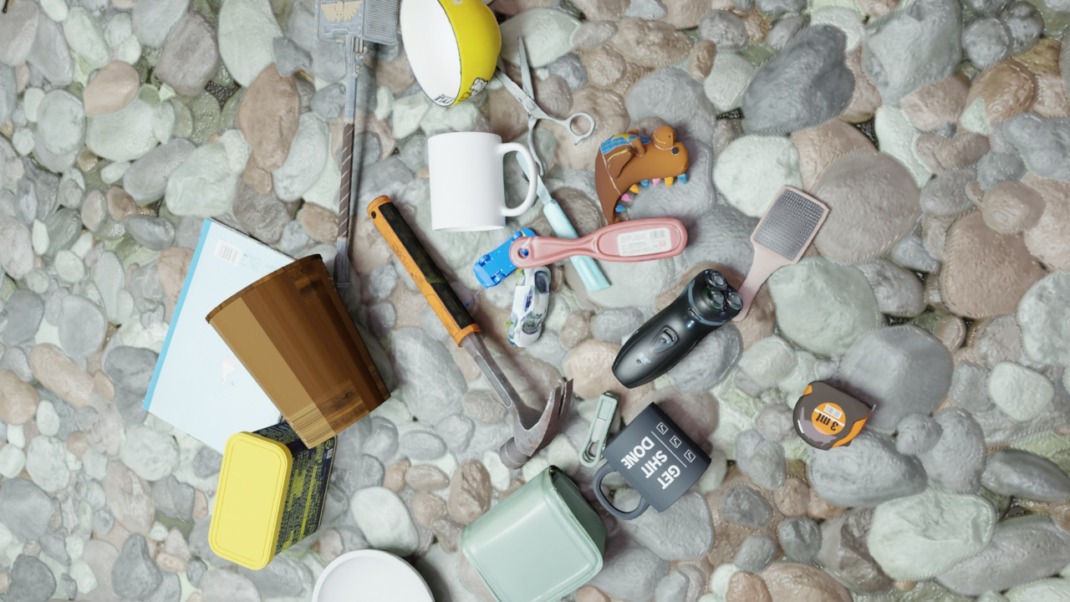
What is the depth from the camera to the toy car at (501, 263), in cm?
79.9
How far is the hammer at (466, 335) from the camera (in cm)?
77.9
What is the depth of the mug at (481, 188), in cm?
76.6
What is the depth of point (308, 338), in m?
0.737
